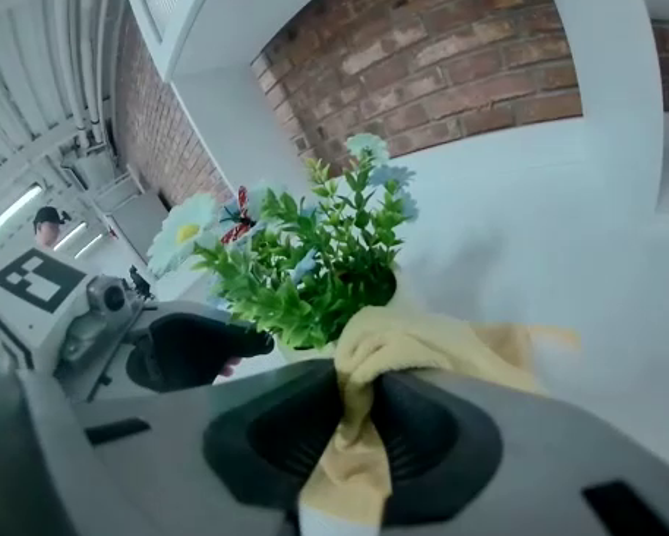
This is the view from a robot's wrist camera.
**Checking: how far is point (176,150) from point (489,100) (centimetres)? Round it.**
They're about 171 cm apart.

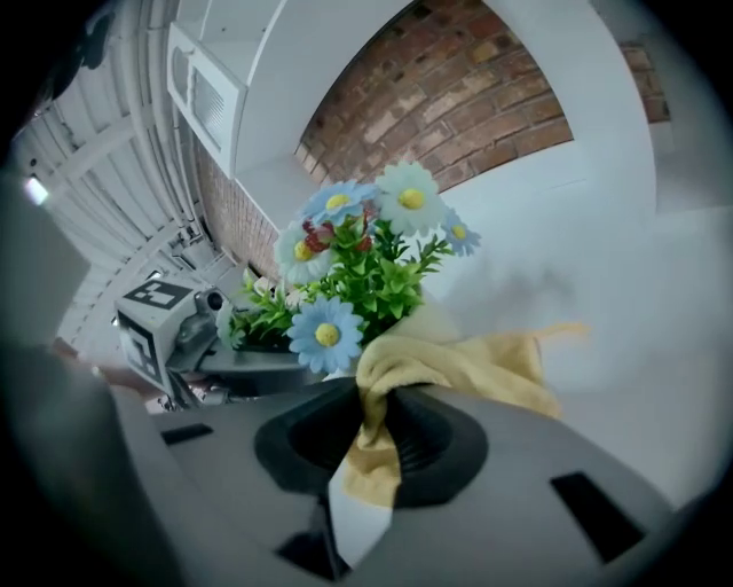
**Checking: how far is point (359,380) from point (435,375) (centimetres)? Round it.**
They're about 5 cm apart.

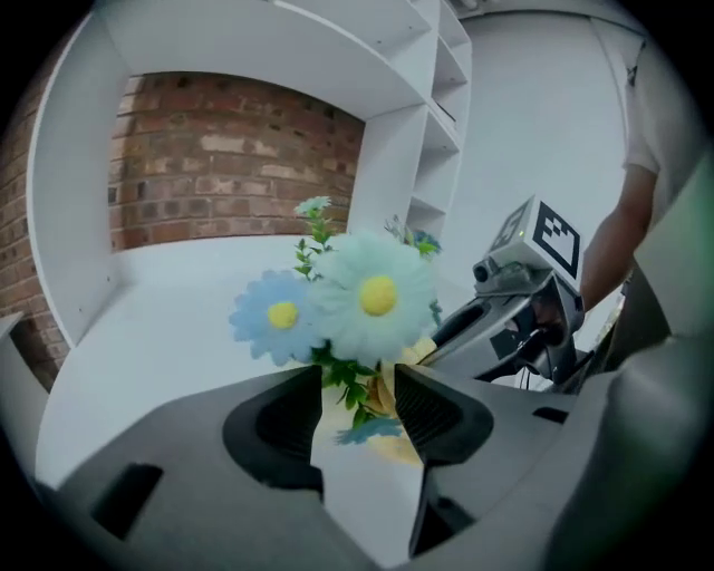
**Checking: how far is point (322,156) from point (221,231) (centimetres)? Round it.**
They're about 41 cm apart.

